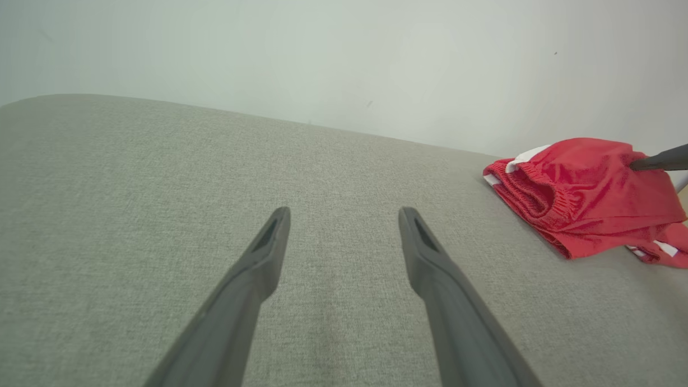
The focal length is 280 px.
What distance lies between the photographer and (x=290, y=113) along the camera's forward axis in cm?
53.9

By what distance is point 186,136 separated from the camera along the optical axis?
269 mm

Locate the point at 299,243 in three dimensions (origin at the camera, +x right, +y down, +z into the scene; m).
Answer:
(-0.032, 0.035, 0.193)

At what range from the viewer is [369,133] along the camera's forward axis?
595 millimetres

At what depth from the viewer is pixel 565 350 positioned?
18.6 centimetres

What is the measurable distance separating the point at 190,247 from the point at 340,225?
0.106m

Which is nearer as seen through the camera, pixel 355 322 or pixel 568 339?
pixel 355 322

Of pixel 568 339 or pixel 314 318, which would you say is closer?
pixel 314 318

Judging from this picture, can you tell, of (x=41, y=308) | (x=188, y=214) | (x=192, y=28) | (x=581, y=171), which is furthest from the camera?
(x=192, y=28)

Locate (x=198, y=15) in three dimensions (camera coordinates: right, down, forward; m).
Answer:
(-0.235, -0.286, 0.416)

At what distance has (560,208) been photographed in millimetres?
268

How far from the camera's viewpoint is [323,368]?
140 mm

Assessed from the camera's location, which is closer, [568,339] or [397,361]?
[397,361]

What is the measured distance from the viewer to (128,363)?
12.1 cm

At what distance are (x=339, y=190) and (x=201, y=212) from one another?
115mm

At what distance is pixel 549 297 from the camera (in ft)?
0.709

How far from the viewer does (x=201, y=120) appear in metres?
0.309

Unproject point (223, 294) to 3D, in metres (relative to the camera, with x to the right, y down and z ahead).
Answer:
(-0.030, 0.026, 0.068)

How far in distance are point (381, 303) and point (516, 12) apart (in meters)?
0.610

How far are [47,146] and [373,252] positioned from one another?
28.9 cm

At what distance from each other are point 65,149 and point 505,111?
74.9cm

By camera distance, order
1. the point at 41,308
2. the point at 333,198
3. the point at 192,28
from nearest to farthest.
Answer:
1. the point at 41,308
2. the point at 333,198
3. the point at 192,28

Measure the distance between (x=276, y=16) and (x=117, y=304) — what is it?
0.463 m
